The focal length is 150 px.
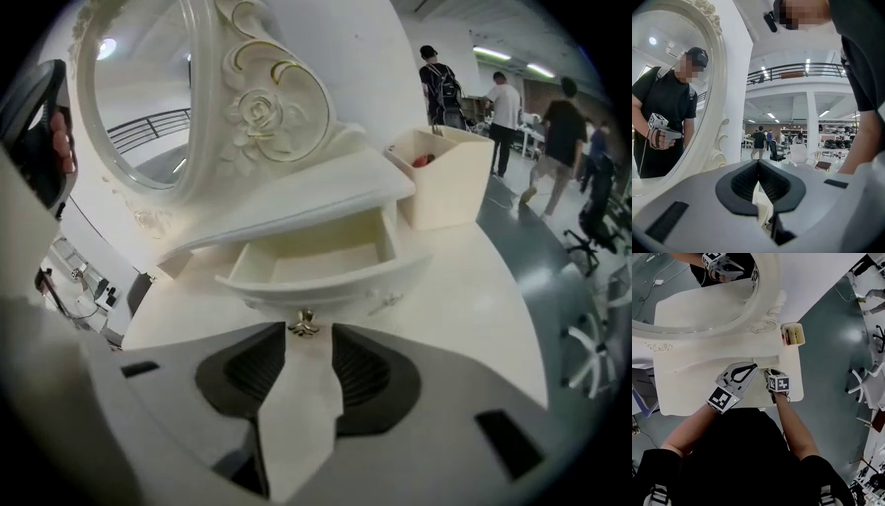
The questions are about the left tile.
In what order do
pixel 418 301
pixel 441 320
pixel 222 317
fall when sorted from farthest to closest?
pixel 222 317 → pixel 418 301 → pixel 441 320

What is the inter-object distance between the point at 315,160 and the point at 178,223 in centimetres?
38.9

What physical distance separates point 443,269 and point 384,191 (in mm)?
112

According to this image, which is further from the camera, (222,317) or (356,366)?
(222,317)

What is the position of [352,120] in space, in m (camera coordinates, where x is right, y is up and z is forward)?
(0.056, 0.182, 0.164)

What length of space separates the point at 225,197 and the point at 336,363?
1.030 feet

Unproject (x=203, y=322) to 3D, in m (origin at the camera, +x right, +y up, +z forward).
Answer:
(-0.186, -0.121, 0.209)

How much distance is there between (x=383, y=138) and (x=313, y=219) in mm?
191

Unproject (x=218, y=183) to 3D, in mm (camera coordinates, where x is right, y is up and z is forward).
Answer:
(-176, 129, 240)

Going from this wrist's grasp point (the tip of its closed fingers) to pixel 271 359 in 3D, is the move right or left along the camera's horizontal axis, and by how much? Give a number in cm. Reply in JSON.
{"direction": "left", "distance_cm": 2.1}

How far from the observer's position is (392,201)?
0.103 m

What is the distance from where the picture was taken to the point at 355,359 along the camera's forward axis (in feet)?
0.246

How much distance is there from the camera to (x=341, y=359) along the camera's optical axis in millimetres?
89

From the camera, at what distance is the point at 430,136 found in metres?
0.134

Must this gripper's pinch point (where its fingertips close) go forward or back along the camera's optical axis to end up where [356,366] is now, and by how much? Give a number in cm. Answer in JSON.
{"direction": "back", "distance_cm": 3.3}

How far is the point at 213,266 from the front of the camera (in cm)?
31.1

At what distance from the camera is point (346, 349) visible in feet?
0.274

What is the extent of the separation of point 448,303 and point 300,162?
9.95 inches

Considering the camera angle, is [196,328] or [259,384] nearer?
[259,384]

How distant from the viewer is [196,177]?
0.729ft

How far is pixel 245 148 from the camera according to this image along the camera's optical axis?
19.2 cm

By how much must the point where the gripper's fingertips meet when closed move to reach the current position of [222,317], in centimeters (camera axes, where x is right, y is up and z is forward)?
(-13.3, -5.0, 9.6)

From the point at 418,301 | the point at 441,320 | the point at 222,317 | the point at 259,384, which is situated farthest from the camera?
the point at 222,317

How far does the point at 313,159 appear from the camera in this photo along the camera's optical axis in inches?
7.78

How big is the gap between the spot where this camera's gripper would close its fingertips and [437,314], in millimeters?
122

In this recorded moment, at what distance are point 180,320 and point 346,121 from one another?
0.463 m
